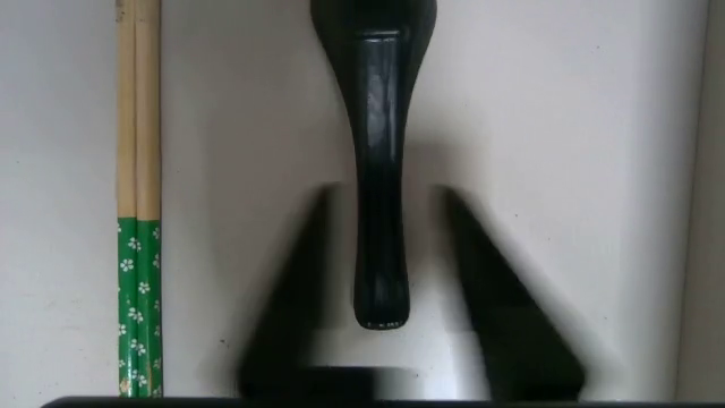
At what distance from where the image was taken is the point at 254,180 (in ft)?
0.503

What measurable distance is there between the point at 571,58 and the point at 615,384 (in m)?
0.147

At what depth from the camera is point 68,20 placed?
14.4 cm

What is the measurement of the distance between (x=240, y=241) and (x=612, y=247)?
16.2 centimetres

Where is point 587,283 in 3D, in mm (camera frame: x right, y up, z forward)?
(101, -36, 164)

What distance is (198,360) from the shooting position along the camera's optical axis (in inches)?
6.19

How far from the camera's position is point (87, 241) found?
153mm

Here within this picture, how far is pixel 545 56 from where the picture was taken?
0.154m

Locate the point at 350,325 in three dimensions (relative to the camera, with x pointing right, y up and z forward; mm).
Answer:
(-4, -51, 155)

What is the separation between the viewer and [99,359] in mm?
153

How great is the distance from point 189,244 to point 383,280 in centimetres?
8.5

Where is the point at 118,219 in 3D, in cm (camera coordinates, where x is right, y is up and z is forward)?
(-9.3, -0.6, 14.2)

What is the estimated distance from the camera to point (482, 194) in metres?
0.157

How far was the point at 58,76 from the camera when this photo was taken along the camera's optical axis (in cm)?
14.6

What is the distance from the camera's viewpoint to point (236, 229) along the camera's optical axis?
15.6cm

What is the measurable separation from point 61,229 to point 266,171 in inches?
3.47

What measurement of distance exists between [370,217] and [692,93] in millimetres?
152

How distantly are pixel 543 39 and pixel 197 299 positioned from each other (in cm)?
18.2
